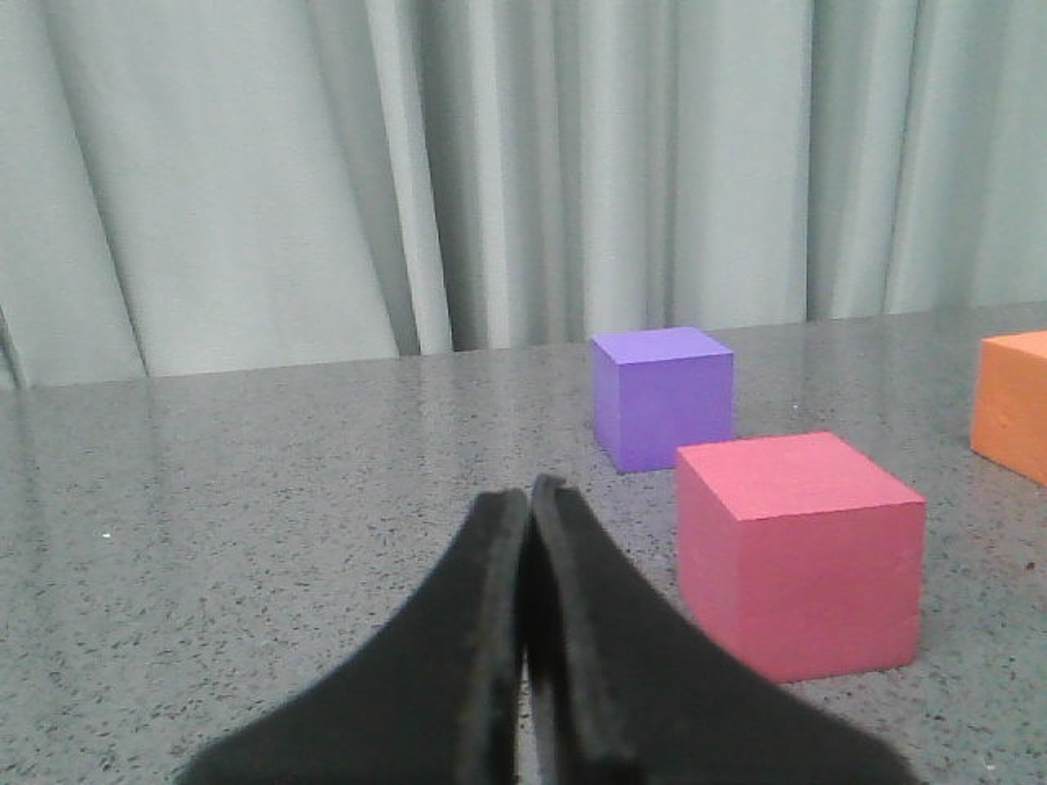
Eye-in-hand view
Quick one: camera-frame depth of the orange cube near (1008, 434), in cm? It's 38.9 centimetres away.
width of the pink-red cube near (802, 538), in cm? Somewhere near 8.2 centimetres.
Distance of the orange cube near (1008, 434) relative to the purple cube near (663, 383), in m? That's roughly 0.165 metres.
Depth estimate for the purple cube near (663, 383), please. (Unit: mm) The purple cube near (663, 383) sits about 401 millimetres away.
